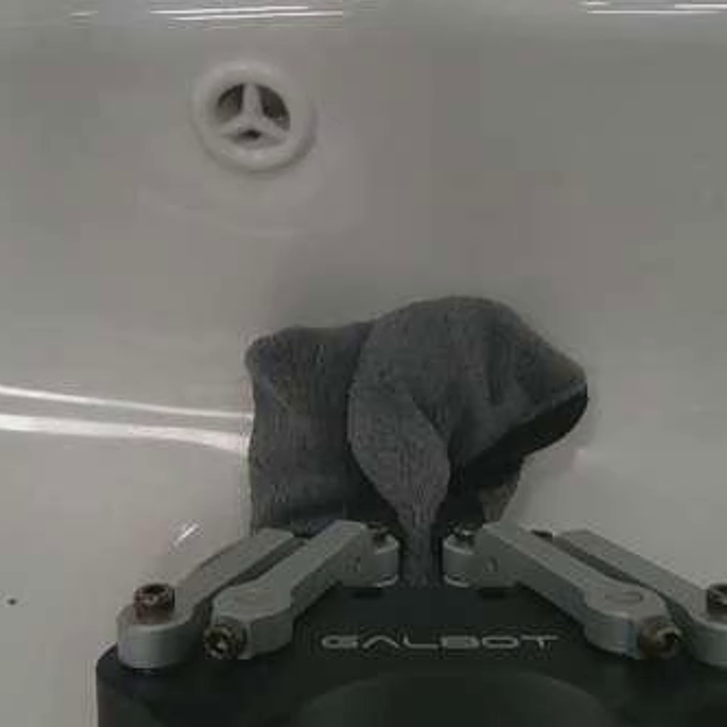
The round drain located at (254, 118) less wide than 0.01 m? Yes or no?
no
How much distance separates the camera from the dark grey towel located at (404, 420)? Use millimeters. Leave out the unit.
186
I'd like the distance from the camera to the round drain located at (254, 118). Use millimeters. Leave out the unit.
203
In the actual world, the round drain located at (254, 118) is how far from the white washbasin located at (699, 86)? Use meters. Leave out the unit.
0.103
